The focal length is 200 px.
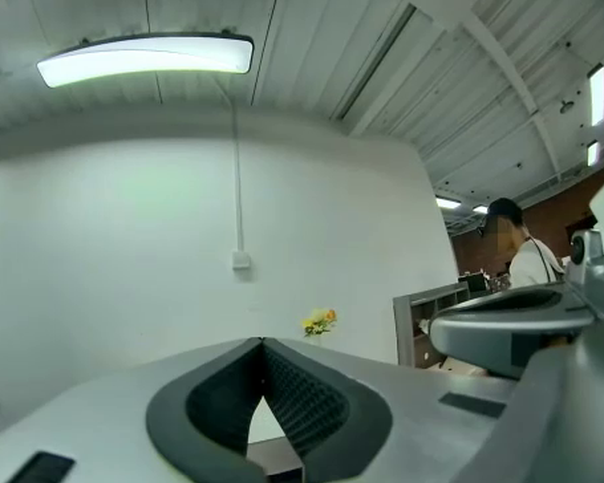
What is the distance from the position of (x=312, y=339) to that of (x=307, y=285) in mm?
351

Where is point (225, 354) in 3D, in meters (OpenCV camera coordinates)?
(-0.038, 0.059, 0.089)

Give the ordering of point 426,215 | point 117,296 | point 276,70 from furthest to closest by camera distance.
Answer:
point 426,215, point 276,70, point 117,296

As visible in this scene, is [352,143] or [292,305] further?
[352,143]

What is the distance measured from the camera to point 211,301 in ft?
3.014

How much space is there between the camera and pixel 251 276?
1036 mm

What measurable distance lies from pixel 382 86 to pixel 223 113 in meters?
1.239

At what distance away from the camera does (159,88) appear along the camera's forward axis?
1007 mm

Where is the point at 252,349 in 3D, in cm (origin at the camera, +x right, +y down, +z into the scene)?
(-2.5, 6.0, 9.9)

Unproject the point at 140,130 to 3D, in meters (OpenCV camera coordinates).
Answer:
(-1.080, -0.785, 0.992)

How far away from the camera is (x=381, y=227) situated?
151.8 centimetres

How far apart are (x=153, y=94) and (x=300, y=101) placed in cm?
117.4

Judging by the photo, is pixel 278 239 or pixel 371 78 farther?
pixel 371 78

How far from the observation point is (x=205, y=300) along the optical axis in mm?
908

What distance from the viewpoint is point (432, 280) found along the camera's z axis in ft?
5.285

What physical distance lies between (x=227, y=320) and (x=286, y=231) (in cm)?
60.2

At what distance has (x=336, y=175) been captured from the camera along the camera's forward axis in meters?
1.487

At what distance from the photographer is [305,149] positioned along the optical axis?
1.454 metres

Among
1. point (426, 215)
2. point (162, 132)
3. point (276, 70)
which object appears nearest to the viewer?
point (162, 132)

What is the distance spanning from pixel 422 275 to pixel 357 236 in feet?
2.332

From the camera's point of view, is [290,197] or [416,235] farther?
[416,235]

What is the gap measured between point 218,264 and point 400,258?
1.305 metres

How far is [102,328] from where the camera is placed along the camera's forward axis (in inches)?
25.65
